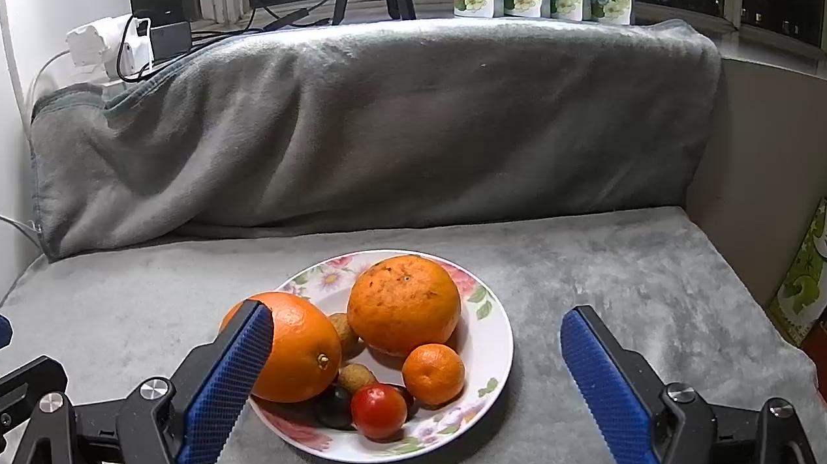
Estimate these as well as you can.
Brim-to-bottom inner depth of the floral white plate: 27 millimeters
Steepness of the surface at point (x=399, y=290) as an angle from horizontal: 15°
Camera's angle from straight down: 55°
